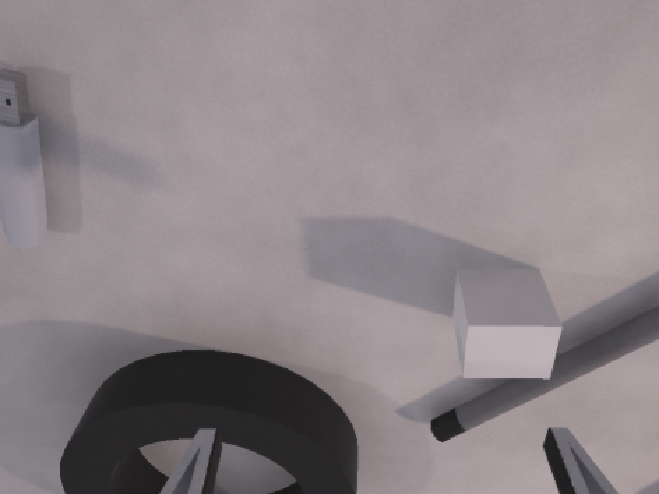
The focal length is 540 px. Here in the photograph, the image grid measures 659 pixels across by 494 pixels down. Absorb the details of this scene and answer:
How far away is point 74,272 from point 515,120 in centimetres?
14.8

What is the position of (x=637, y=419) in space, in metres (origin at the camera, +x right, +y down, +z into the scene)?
(0.119, 0.067, 0.208)

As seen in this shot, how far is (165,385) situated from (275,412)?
0.128 ft

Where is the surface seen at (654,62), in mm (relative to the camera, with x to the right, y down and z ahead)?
(81, -46, 132)

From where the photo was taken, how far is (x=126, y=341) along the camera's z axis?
203 mm

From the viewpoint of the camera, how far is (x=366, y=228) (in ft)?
0.548

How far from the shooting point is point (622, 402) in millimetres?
204

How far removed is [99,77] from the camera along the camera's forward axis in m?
0.146

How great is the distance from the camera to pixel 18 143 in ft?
0.484

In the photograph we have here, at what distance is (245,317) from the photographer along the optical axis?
192 millimetres

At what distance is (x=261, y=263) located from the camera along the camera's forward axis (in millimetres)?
178

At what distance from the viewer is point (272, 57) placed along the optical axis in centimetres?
13.9

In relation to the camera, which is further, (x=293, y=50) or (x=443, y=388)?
(x=443, y=388)

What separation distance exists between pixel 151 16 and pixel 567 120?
0.111 metres

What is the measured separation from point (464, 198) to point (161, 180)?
0.090 m

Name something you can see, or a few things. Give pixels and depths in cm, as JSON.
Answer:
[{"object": "block", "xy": [504, 324], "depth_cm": 15.1}, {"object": "pen", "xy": [598, 352], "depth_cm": 17.9}, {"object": "plug", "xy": [16, 158], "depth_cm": 15.0}]
